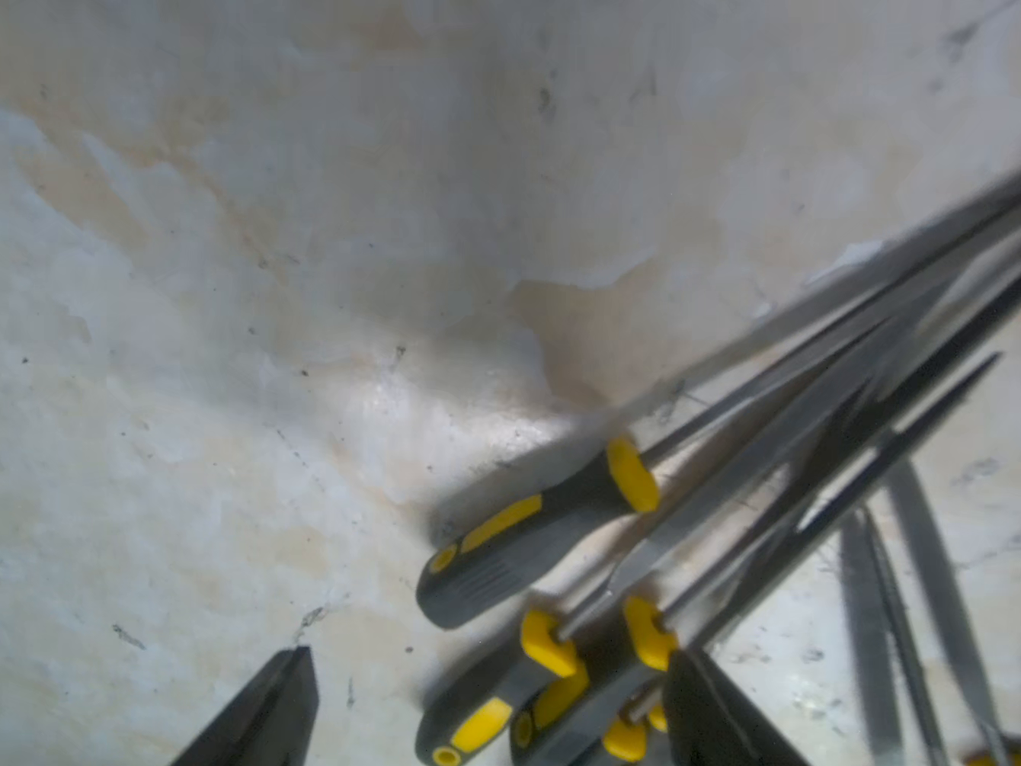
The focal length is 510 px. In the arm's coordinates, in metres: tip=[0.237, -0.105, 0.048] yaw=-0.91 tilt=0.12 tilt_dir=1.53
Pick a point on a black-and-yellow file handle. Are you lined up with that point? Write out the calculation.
Black-and-yellow file handle: at (478, 571)
Going straight down, the gripper lands at: (511, 579)
Gap right in the picture ~ -0.007 m
Gap up in the picture ~ 0.002 m
Picture right, in the arm's axes = (cos(yaw), sin(yaw)) = (cos(-0.91), sin(-0.91)) = (0.614, -0.790)
Picture up, in the arm's axes = (-sin(yaw), cos(yaw)) = (0.790, 0.614)
Move = gap right * picture right + gap up * picture up = -0.007 * (0.614, -0.790) + 0.002 * (0.790, 0.614) = (-0.003, 0.007) m
Goal = tip + move = (0.237, -0.105) + (-0.003, 0.007) = (0.234, -0.098) m
Length of the move = sqrt((-0.003)**2 + 0.007**2) = 0.008 m
Lined up (within 0.02 m)? 0.008 < 0.02, so yes
